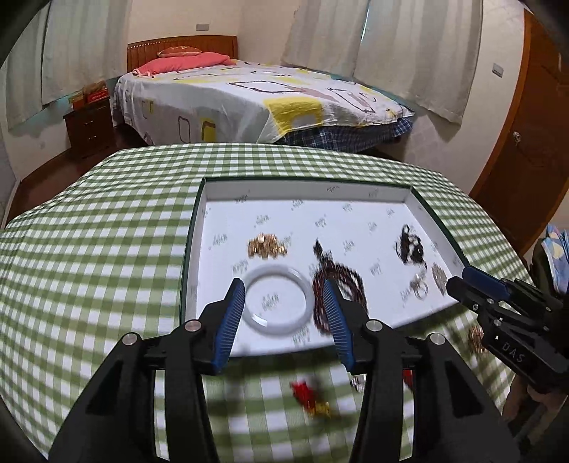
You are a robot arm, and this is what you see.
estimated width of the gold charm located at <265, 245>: 4.0 cm
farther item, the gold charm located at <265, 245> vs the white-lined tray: the white-lined tray
